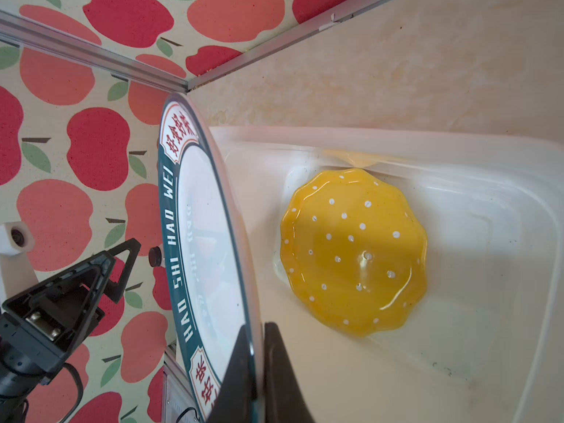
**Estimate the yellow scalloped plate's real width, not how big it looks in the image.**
18.1 cm

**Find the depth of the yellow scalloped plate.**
30.4 cm

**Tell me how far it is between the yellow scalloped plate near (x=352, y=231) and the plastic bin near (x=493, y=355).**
16.4 cm

